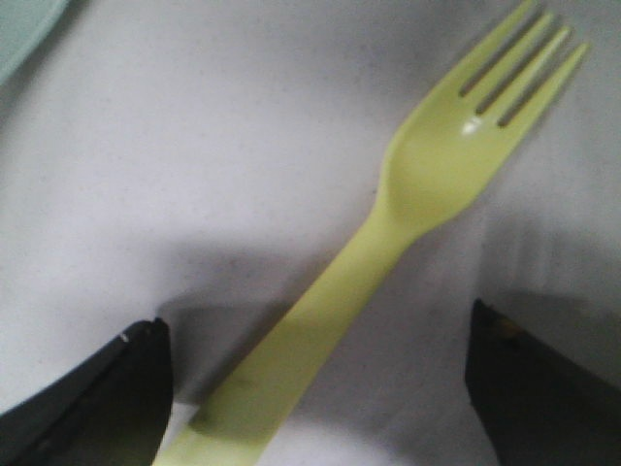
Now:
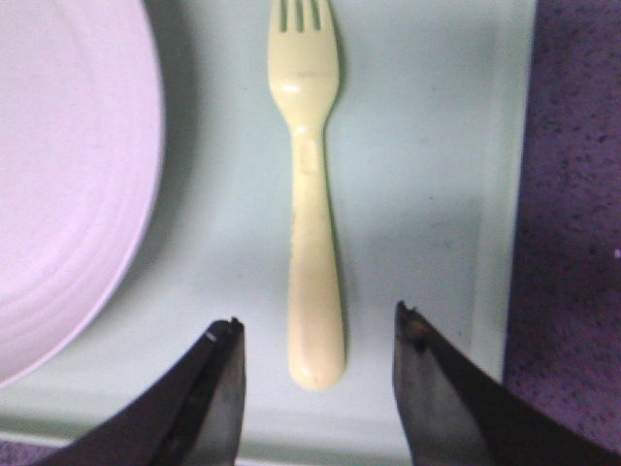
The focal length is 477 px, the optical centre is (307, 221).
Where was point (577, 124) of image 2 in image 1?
out of view
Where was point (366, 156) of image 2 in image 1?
out of view
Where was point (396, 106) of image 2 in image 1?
out of view
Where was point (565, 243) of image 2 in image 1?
out of view
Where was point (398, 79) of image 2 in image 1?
out of view
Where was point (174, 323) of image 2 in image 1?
out of view
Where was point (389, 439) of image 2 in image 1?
out of view
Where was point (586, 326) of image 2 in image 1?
out of view
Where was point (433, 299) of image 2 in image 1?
out of view
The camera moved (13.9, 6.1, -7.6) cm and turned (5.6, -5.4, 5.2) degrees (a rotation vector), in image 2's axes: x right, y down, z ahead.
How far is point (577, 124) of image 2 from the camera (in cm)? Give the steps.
Same point in image 1: out of view, so can't triangulate
Depth by eye ≈ 17.5 cm
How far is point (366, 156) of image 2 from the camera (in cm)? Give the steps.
Same point in image 1: out of view, so can't triangulate
Depth by eye ≈ 18.2 cm
